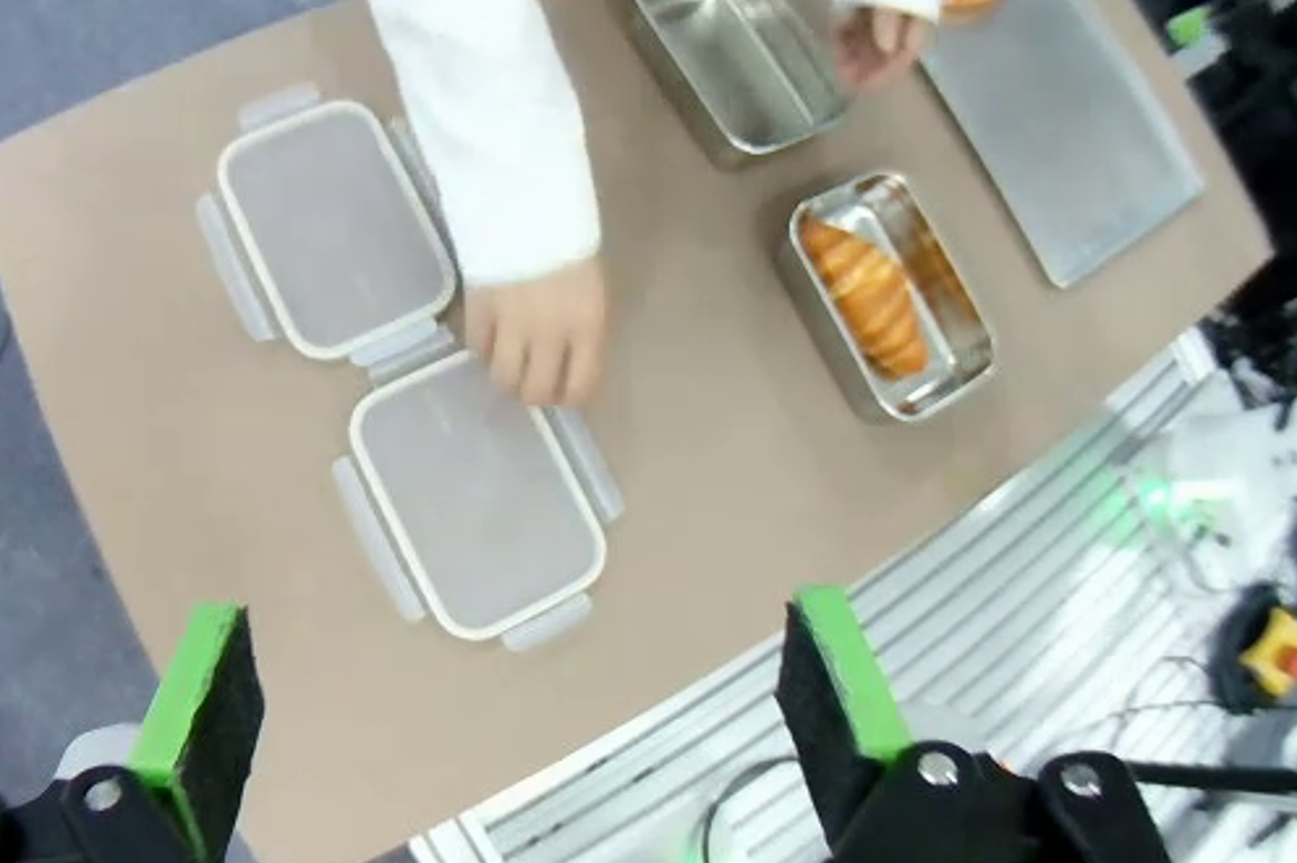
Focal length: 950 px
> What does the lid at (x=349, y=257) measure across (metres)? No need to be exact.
about 0.13 m
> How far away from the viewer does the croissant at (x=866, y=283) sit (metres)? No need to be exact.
about 0.70 m
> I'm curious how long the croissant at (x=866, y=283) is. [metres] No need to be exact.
about 0.13 m
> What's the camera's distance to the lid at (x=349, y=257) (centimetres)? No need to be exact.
about 68 cm
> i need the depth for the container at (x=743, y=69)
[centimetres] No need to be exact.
about 77 cm
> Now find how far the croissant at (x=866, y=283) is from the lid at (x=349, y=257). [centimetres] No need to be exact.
about 39 cm
